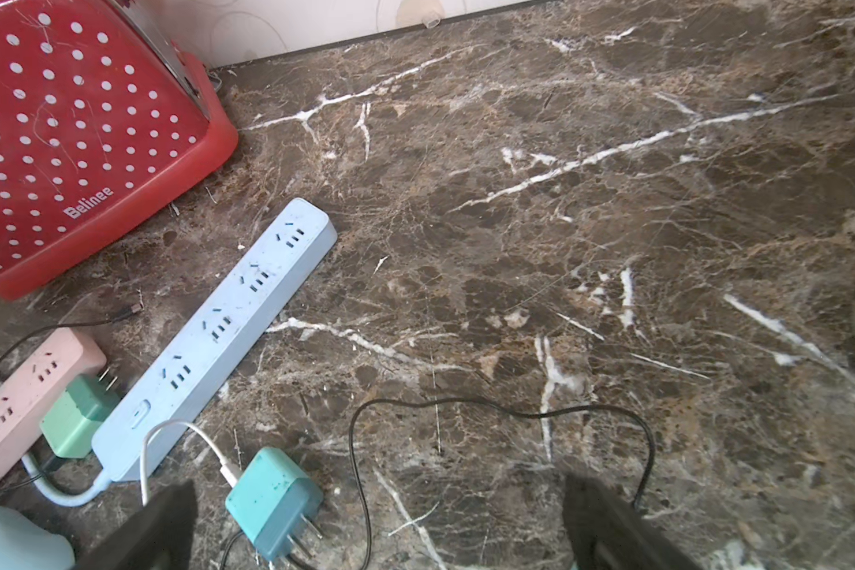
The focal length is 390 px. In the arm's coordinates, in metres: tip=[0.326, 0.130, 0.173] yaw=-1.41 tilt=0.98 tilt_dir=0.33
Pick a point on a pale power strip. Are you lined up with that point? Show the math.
Pale power strip: pixel (173, 390)
Where the gripper would land if lowered straight down: (448, 505)
Error right in the picture ≈ -0.189 m
Error up in the picture ≈ 0.066 m
Picture right, in the arm's axes = (cos(yaw), sin(yaw)) = (cos(-1.41), sin(-1.41)) = (0.160, -0.987)
Picture up, in the arm's axes = (-sin(yaw), cos(yaw)) = (0.987, 0.160)
Move = error right × picture right + error up × picture up = -0.189 × (0.160, -0.987) + 0.066 × (0.987, 0.160) = (0.035, 0.197) m
Goal = tip + move = (0.326, 0.130) + (0.035, 0.197) = (0.361, 0.327) m
Distance to move = √(0.035² + 0.197²) = 0.200 m
Lined up (within 0.02 m)? 0.200 ≥ 0.02, so no
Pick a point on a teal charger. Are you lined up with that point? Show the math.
Teal charger: pixel (273, 500)
Where the gripper would land if lowered straight down: (448, 505)
Error right in the picture ≈ -0.101 m
Error up in the picture ≈ 0.001 m
Picture right, in the arm's axes = (cos(yaw), sin(yaw)) = (cos(-1.41), sin(-1.41)) = (0.160, -0.987)
Picture up, in the arm's axes = (-sin(yaw), cos(yaw)) = (0.987, 0.160)
Move = error right × picture right + error up × picture up = -0.101 × (0.160, -0.987) + 0.001 × (0.987, 0.160) = (-0.015, 0.100) m
Goal = tip + move = (0.326, 0.130) + (-0.015, 0.100) = (0.311, 0.230) m
Distance to move = √((-0.015)² + 0.100²) = 0.101 m
Lined up (within 0.02 m)? 0.101 ≥ 0.02, so no
